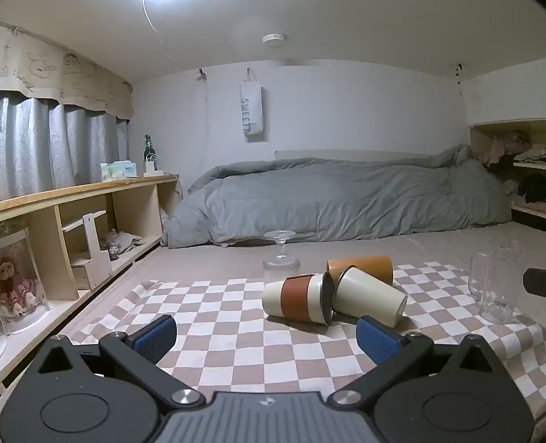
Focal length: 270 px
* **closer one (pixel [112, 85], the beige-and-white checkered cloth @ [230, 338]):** the beige-and-white checkered cloth @ [230, 338]
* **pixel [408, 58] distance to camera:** 1274 mm
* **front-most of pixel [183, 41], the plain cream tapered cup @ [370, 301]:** the plain cream tapered cup @ [370, 301]
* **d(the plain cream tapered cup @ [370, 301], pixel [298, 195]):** 880 mm
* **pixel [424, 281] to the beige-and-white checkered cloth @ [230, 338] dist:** 413 mm
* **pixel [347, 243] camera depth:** 1105 mm
